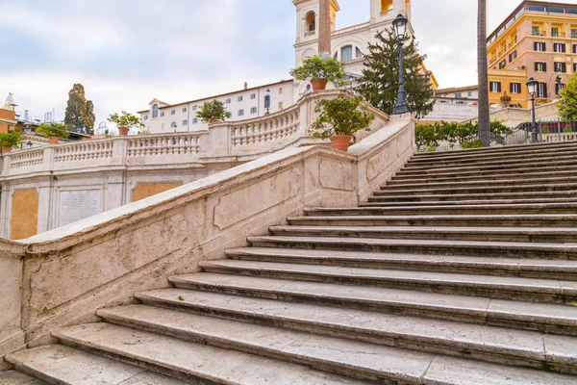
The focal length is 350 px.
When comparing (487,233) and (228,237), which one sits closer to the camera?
(487,233)

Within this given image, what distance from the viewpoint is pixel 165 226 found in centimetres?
403

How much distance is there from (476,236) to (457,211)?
1.19m

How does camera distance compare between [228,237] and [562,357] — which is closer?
[562,357]

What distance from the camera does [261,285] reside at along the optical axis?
354 centimetres

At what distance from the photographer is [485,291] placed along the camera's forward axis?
9.56ft

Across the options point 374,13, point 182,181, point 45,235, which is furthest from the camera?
point 374,13

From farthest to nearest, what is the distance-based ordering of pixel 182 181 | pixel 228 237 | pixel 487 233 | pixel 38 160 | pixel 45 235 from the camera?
pixel 38 160, pixel 182 181, pixel 228 237, pixel 487 233, pixel 45 235

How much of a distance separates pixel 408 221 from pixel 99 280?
3.78 m

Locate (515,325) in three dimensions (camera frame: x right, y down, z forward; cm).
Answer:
(160, 94, 248)

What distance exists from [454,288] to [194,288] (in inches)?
101

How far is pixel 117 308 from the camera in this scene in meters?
3.49

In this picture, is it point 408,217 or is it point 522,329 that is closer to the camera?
point 522,329

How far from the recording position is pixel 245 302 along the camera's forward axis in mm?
3293

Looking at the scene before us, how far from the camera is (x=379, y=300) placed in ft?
9.52

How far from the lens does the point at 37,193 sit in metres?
14.2

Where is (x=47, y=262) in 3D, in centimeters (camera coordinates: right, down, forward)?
(-212, 61, 312)

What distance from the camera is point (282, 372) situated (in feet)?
7.59

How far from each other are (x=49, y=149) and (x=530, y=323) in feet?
52.3

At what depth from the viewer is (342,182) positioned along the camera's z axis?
650cm

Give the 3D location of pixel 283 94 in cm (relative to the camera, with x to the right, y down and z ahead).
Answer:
(-70, -1289, 4669)

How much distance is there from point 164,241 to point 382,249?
2.50 meters

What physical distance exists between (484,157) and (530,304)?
21.8ft
